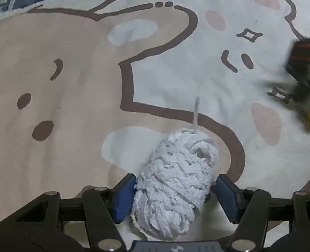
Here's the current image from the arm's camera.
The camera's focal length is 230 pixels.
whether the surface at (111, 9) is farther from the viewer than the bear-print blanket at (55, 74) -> Yes
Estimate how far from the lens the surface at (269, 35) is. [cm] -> Looks like 25.9 cm.
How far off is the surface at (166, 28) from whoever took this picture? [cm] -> About 27.3 cm from the camera.
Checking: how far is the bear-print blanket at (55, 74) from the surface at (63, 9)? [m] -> That's roughly 0.138 m.
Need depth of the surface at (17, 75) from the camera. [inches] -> 9.2 in.
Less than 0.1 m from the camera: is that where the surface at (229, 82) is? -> No
